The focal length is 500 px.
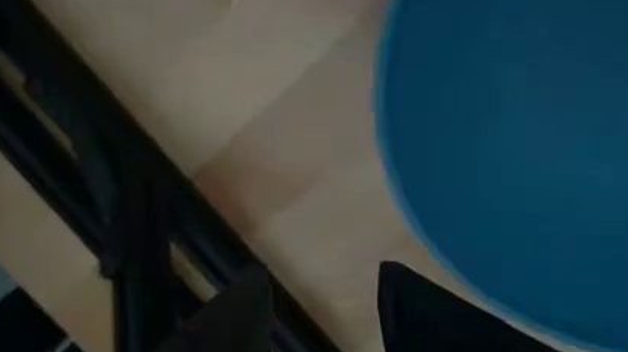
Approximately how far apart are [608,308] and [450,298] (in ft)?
0.32

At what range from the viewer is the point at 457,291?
24.6cm

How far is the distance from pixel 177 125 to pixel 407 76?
14.7cm

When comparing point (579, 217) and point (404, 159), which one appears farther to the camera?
point (579, 217)

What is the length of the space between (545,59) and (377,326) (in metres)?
0.16

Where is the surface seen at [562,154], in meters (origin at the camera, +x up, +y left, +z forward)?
(0.008, -0.089, 0.184)

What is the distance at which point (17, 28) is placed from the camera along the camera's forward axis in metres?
0.24

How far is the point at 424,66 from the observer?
15.1 centimetres

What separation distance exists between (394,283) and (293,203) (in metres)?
0.16

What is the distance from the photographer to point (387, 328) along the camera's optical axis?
98 mm

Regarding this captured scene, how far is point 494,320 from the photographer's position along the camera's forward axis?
0.08m

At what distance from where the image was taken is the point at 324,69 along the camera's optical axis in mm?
220

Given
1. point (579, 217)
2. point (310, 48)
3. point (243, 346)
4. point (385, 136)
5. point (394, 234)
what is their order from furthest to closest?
1. point (394, 234)
2. point (310, 48)
3. point (579, 217)
4. point (385, 136)
5. point (243, 346)

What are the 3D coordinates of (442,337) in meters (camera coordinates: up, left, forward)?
(-0.024, -0.019, 0.074)

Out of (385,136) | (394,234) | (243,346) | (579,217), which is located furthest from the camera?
(394,234)

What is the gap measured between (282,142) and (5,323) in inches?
16.25

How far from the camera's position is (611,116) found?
182 millimetres

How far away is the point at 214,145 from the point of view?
0.832 feet

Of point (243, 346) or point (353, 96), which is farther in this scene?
point (353, 96)

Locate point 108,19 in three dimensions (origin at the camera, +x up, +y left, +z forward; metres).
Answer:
(0.077, 0.101, 0.242)

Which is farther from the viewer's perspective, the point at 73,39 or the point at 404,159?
the point at 73,39

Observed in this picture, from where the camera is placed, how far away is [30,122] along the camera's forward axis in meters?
0.27

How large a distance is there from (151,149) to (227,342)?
0.21m
